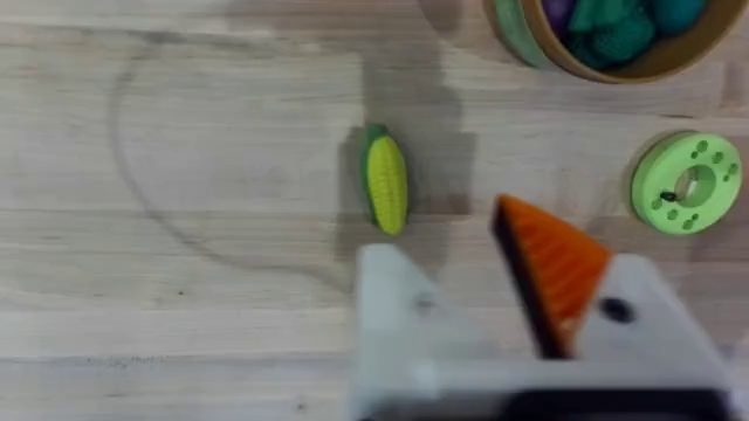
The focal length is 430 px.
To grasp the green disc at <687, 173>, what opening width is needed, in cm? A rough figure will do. 9 cm.
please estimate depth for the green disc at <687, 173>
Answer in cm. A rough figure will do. 36 cm.
